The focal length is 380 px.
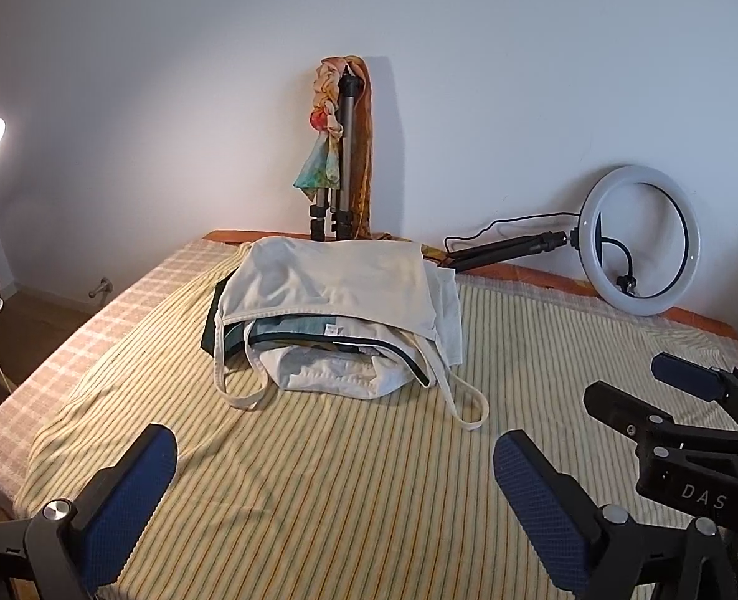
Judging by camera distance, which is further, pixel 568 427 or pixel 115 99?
pixel 115 99

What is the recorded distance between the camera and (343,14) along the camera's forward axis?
0.492m

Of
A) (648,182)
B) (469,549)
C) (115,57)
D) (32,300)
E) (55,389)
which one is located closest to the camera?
(469,549)

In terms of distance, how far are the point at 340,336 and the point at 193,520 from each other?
0.225 meters

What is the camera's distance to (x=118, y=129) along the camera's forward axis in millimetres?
673

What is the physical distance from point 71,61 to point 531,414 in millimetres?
1150

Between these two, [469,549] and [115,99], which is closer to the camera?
[469,549]

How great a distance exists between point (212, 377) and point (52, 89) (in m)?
0.954

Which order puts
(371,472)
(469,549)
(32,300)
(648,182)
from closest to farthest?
(469,549), (371,472), (648,182), (32,300)

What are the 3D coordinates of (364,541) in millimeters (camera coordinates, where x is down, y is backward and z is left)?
(177, -244, 0)

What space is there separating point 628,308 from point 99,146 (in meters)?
1.153

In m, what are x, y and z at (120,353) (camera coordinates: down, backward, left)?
(0.063, -0.401, 0.306)

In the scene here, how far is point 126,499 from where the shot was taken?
0.068m

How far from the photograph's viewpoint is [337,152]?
1.853 ft

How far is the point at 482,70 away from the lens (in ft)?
1.643

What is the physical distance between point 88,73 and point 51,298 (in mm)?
896

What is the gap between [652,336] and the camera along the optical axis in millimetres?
488

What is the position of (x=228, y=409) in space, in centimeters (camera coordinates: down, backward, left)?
(10.6, -34.5, 13.6)

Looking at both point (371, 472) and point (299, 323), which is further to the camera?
point (299, 323)

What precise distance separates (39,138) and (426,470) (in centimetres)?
122.7

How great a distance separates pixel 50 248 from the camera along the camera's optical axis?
0.932 metres

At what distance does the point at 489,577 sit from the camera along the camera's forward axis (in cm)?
21.9

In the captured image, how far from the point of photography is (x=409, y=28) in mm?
489
